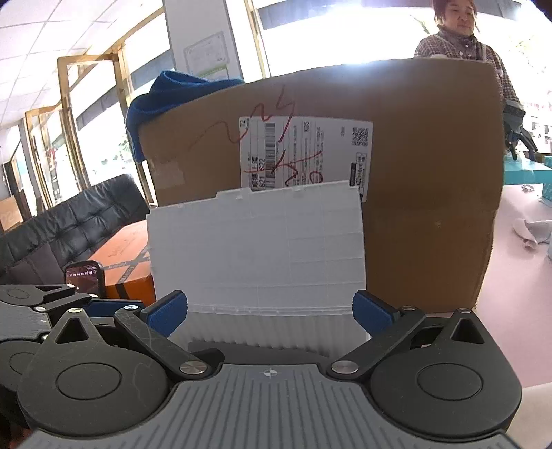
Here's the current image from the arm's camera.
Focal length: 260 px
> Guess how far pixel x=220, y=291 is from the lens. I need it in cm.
22.9 centimeters.
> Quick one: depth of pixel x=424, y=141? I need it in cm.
18.9 centimeters.
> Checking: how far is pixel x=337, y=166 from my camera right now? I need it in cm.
22.9 centimeters.
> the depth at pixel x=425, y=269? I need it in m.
0.241 meters.
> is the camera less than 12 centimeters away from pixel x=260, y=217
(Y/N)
N.
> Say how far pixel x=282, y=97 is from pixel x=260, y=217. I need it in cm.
11.5 centimeters.
